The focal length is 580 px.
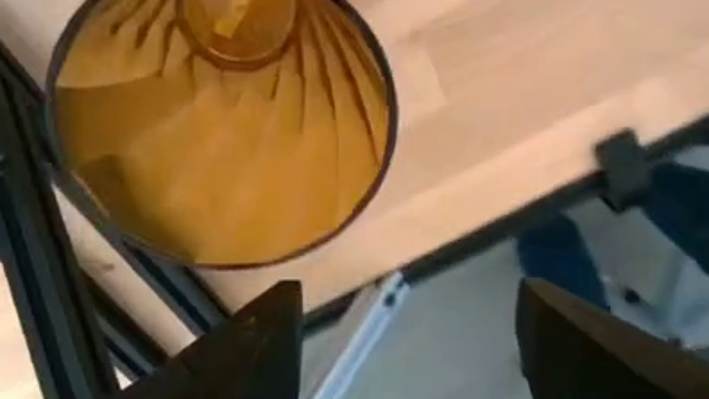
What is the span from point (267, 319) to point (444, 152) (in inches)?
10.56

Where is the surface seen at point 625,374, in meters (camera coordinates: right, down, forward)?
(0.033, 0.021, 0.069)

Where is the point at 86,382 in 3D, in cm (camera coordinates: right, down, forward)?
(-9.8, 6.7, 21.2)

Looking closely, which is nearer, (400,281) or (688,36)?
(688,36)

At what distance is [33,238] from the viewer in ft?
0.732

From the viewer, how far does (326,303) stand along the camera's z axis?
38.6 cm

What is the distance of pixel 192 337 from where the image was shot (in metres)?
0.363

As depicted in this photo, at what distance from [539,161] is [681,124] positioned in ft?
0.304

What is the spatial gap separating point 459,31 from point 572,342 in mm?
248

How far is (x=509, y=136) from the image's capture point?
0.343 metres

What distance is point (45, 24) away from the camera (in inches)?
10.56

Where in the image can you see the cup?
[221, 104]

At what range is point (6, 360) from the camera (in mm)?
361

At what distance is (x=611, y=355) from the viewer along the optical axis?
7.2 cm

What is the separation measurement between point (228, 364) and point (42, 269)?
0.184 meters

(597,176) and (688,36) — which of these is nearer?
(688,36)

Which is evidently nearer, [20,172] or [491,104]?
[20,172]

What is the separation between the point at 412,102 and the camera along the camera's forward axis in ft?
1.052
